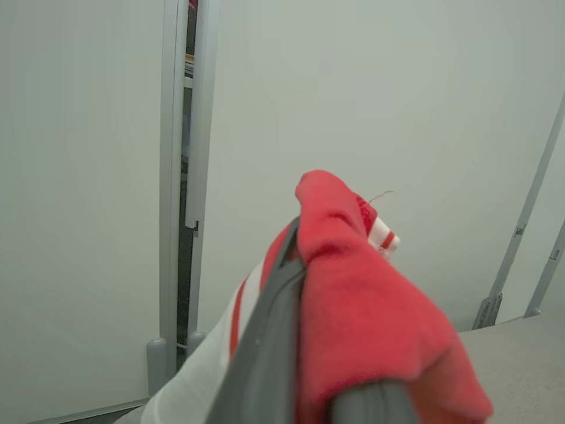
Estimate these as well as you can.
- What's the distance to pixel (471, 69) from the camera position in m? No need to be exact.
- 0.61 meters.
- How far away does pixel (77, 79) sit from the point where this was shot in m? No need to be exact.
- 0.43 meters.
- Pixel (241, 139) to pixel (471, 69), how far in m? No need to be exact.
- 0.55 meters.
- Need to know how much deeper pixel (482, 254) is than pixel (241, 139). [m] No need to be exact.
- 0.36 meters.
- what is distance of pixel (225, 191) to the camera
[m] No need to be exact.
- 0.55 meters.
